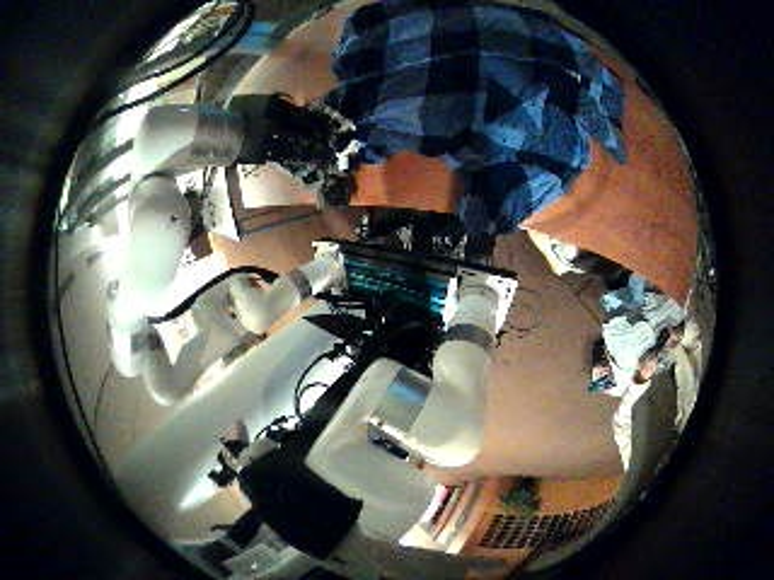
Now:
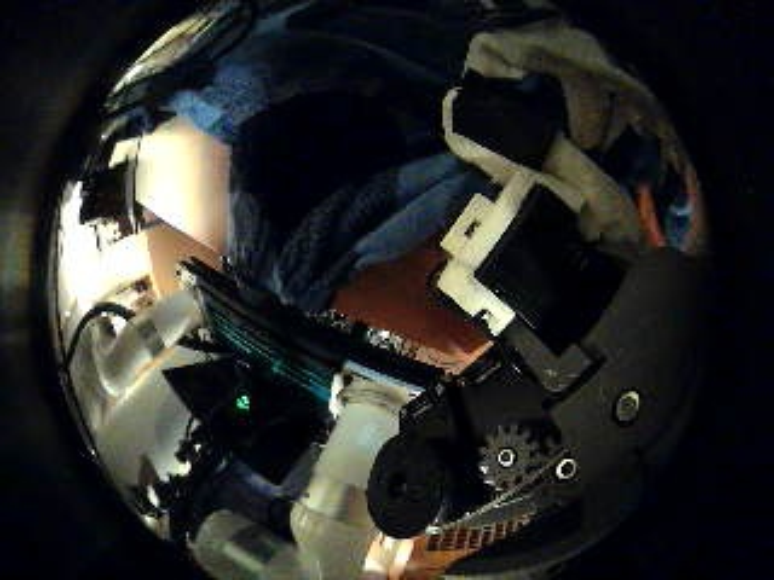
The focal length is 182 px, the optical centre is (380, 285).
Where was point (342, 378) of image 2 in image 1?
[456, 280]
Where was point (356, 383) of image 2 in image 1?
[466, 280]
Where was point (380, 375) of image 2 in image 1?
[484, 272]
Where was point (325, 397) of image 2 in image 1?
[439, 310]
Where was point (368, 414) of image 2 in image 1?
[475, 297]
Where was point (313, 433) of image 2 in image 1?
[427, 346]
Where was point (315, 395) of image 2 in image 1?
[431, 311]
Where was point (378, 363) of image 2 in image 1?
[477, 267]
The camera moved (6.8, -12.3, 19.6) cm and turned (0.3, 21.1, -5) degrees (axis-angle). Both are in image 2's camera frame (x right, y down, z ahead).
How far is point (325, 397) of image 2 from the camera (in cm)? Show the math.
Same point in image 1: (439, 310)
Lens distortion: too large to triangulate
Depth by eye ≈ 27.9 cm
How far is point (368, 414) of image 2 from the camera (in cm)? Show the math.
Same point in image 1: (475, 297)
Lens distortion: too large to triangulate
Depth by eye ≈ 19.7 cm
